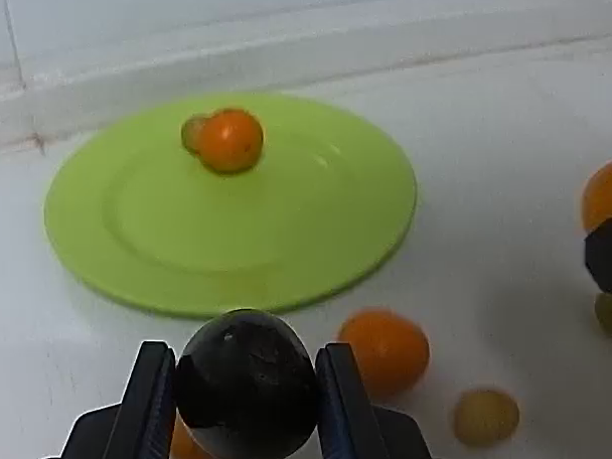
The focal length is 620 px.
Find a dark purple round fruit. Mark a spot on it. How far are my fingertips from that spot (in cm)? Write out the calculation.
Where the fingertips would meet: at (244, 363), depth ≈ 13.1 cm
Dark purple round fruit: at (243, 380), depth ≈ 10.6 cm
Ahead = object depth − fingertip depth = 10.6 − 13.1 = -2.5 cm
Right of the fingertips ≈ 0.0 cm
Down from the fingertips ≈ -0.3 cm
Straight-line distance = √(ahead² + right² + down²) = √((-2.5)² + 0.0² + (-0.3)²) = 2.5 cm
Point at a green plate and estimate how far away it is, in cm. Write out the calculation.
Pixel: (170, 235)
Opposite edges: (44, 219), (416, 188)
Span in pixels = √((416 − 44)² + (219 − 188)²) = 373 px
Physical span ≈ 21.5 cm
Depth = focal length × physical span ÷ span in pixels = 620 × 21.5 ÷ 373 = 35.7 cm
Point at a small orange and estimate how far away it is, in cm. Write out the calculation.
Pixel: (389, 344)
Opposite edges: (366, 309), (409, 387)
Span in pixels = √((409 − 366)² + (387 − 309)²) = 89 px
Physical span ≈ 3.7 cm
Depth = focal length × physical span ÷ span in pixels = 620 × 3.7 ÷ 89 = 25.8 cm
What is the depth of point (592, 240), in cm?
13.4
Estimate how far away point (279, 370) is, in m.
0.108
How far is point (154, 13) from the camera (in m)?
0.451
